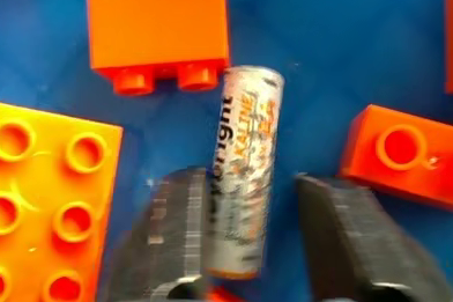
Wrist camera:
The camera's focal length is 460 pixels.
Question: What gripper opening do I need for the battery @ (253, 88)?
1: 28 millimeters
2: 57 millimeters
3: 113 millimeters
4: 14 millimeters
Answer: 4

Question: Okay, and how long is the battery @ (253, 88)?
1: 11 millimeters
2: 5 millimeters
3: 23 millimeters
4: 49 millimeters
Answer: 4

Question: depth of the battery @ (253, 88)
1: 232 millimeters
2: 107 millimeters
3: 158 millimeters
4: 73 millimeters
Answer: 2

